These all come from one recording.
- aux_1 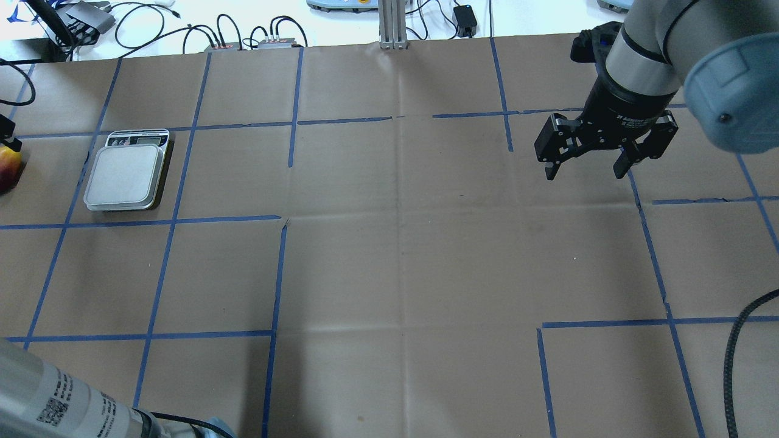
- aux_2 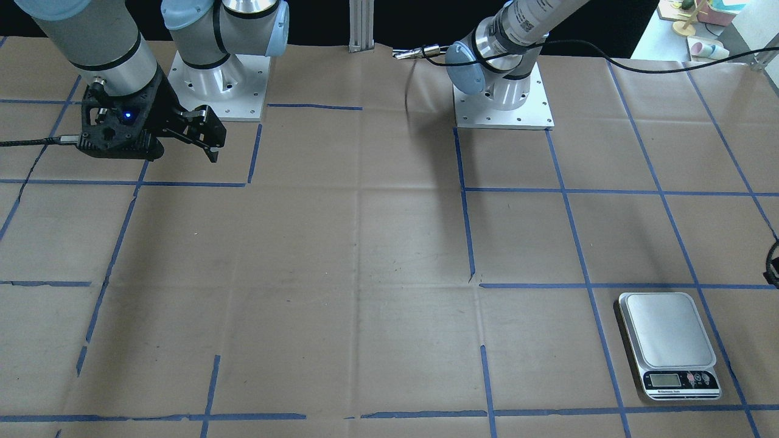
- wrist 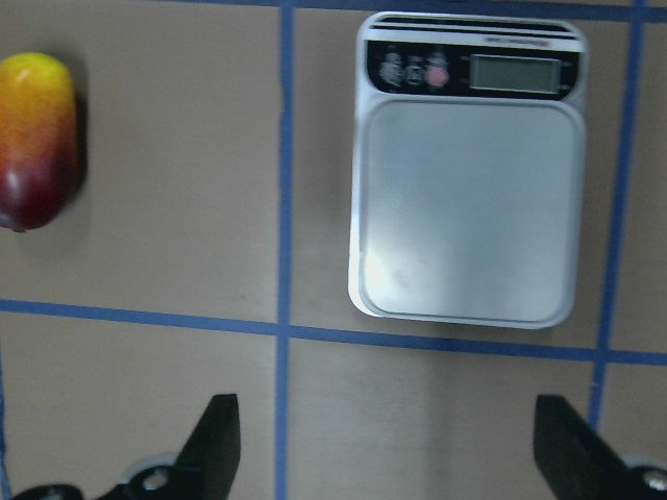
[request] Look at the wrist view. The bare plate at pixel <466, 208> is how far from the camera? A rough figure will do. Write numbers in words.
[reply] thirty-three centimetres
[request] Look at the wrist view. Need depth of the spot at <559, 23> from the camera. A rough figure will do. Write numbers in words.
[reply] thirty-three centimetres
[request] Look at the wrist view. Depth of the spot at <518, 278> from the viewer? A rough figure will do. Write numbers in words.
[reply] thirty-four centimetres
